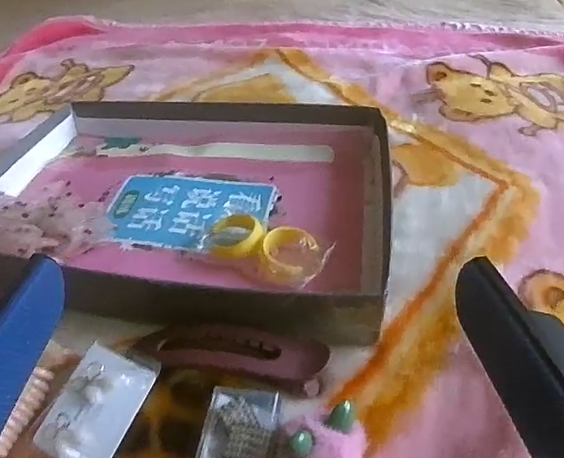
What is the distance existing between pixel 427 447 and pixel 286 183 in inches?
9.47

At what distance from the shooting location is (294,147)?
0.436m

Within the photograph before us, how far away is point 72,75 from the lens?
0.632 m

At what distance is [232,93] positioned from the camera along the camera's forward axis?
0.549 m

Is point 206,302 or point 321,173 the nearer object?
point 206,302

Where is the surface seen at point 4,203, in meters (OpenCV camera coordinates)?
(-0.195, -0.010, 0.315)

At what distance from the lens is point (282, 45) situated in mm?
675

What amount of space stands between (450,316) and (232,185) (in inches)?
7.81

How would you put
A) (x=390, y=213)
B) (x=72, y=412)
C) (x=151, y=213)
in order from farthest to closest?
(x=151, y=213)
(x=390, y=213)
(x=72, y=412)

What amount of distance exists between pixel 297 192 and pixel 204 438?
220 millimetres

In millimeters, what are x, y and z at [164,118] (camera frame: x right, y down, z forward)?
(-111, -102, 452)

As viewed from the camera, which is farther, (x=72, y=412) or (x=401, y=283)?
(x=401, y=283)

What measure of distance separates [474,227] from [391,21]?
2.048 ft

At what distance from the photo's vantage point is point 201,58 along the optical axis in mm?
640

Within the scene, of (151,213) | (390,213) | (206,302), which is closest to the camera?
(206,302)

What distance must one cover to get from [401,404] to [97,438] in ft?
0.470

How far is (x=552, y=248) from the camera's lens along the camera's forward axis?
0.986 ft

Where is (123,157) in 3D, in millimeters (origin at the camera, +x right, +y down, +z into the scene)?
(-144, -63, 436)

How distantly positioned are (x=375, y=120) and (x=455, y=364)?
0.780ft

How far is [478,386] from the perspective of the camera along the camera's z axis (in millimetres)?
228

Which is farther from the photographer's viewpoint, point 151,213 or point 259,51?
point 259,51

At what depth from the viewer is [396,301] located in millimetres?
287

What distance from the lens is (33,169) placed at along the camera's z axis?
409 mm
